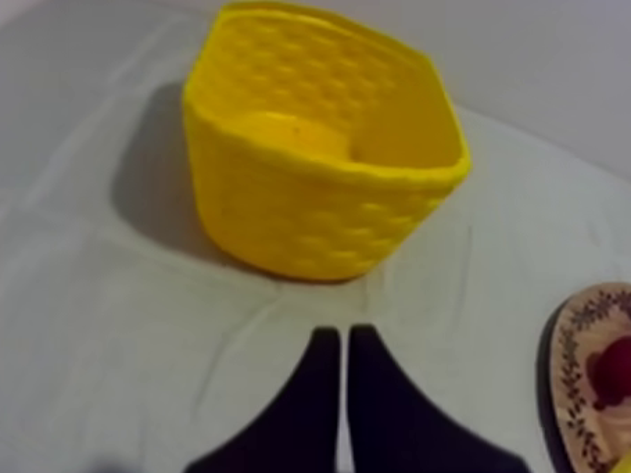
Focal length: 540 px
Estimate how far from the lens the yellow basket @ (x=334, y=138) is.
~53cm

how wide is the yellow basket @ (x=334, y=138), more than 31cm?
no

